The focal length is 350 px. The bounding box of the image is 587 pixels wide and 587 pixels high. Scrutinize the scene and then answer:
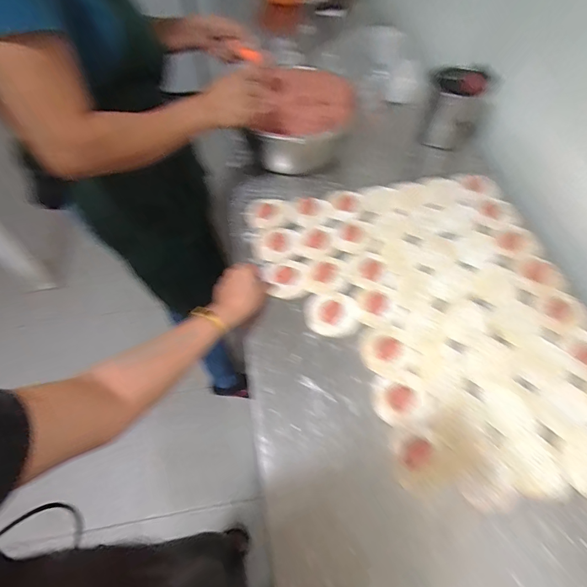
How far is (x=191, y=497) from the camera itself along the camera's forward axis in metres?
1.12

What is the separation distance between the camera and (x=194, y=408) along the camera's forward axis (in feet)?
4.22

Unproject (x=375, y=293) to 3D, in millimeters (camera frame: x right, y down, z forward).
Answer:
(145, 0, 624)

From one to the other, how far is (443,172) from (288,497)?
0.77 metres

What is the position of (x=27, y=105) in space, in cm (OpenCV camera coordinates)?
(-46.6, -33.1, 61.9)

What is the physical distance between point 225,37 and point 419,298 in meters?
0.68

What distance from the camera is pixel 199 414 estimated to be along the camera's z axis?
1.28 m

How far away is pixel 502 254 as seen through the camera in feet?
2.19

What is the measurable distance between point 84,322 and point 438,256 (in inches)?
74.10

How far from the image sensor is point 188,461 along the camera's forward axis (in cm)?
118.5

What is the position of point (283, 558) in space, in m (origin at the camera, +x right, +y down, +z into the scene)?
(-0.012, 0.322, 0.428)

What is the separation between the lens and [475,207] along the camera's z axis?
2.385 feet

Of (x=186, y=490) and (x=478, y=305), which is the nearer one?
(x=478, y=305)

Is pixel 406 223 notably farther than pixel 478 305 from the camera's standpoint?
Yes

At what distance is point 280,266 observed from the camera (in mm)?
648

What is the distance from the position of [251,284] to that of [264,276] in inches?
1.40

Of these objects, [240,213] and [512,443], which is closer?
[512,443]

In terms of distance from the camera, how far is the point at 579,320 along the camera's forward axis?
0.59m

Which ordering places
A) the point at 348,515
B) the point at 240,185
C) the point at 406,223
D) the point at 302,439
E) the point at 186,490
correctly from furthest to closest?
the point at 186,490, the point at 240,185, the point at 406,223, the point at 302,439, the point at 348,515

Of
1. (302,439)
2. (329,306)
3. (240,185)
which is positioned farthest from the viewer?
(240,185)

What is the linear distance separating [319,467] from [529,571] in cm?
27.3

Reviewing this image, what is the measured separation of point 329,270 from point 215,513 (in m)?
0.92

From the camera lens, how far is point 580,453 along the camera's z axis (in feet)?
1.58
